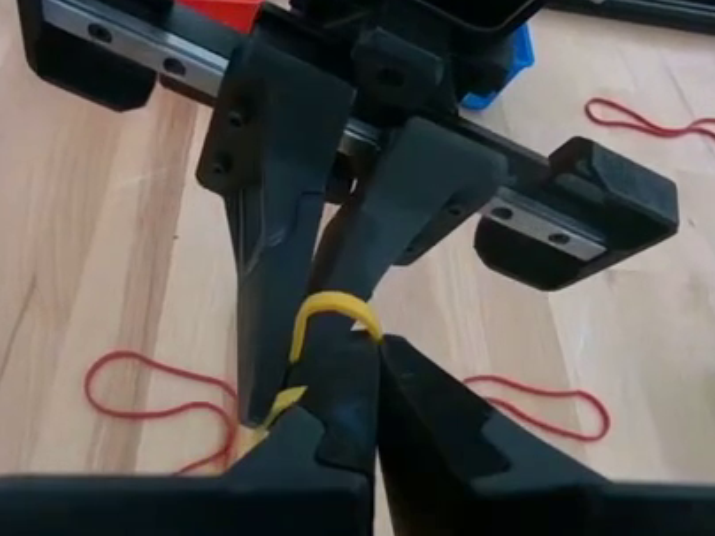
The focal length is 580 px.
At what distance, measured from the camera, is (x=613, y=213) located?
16.2 cm

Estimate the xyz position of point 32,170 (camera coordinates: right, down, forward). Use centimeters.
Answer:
(-20.1, -6.0, 34.3)

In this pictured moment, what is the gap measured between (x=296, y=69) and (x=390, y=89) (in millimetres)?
28

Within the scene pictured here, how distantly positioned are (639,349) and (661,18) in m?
0.396

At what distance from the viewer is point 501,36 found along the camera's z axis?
14.8 centimetres

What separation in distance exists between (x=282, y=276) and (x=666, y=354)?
321 mm

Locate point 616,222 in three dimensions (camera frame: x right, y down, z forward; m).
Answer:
(0.072, -0.013, 0.164)

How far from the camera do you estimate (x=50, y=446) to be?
0.262 meters

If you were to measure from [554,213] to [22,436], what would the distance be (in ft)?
0.827

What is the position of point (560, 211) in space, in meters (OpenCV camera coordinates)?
(0.058, -0.016, 0.169)

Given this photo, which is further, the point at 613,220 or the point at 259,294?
the point at 613,220

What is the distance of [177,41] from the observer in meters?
0.143

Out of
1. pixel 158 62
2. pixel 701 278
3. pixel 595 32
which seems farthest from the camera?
pixel 595 32

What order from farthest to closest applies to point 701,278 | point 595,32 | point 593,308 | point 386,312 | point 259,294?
point 595,32 → point 701,278 → point 593,308 → point 386,312 → point 259,294

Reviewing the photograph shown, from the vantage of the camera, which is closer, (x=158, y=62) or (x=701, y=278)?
(x=158, y=62)

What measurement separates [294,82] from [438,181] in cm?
4.1

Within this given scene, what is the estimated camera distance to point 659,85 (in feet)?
1.747

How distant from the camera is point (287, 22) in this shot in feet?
0.460

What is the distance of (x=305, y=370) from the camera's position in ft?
0.404

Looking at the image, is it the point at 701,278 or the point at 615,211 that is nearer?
the point at 615,211

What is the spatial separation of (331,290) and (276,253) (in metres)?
0.015

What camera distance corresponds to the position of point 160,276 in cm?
32.3

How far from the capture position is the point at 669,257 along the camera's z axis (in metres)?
0.413
